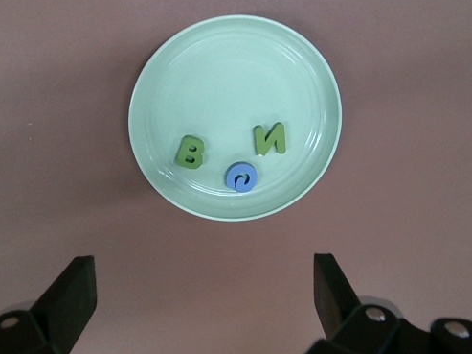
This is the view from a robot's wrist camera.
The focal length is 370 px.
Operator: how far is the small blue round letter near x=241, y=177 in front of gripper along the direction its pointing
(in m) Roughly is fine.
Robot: It's 0.21 metres.
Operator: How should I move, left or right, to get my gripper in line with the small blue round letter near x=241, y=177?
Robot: That's right.
